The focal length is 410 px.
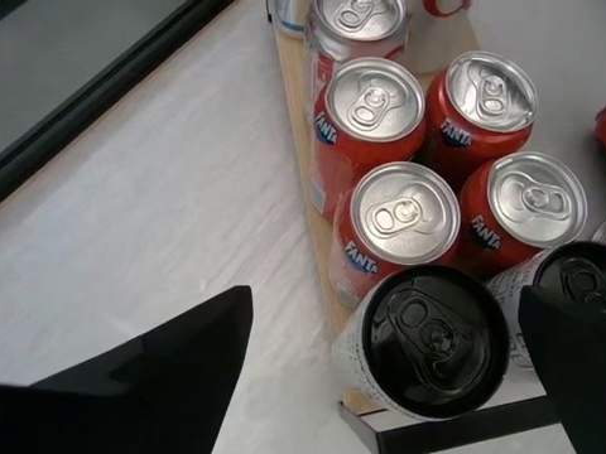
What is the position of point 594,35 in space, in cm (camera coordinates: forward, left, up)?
(44.8, -34.3, 22.6)

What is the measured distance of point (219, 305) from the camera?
0.303ft

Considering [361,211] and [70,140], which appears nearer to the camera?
[361,211]

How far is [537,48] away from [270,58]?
0.30m

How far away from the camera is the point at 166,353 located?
70 millimetres

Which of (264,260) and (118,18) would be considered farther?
(118,18)

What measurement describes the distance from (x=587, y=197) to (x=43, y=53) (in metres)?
1.60

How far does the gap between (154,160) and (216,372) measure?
1.094 ft

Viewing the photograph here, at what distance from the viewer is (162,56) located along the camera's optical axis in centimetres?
42.2

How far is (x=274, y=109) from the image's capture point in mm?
406

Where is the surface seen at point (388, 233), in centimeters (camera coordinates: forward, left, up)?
(19.1, -4.1, -0.3)

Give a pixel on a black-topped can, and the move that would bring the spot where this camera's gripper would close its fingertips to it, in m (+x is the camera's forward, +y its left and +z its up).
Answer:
(428, 343), offset (0.035, -0.024, -0.022)

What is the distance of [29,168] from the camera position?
37.6cm

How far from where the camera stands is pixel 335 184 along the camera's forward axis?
25.7 centimetres

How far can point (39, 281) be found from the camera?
13.70 inches

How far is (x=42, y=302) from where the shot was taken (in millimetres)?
343

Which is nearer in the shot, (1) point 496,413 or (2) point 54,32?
(1) point 496,413

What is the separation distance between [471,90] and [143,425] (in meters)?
0.22
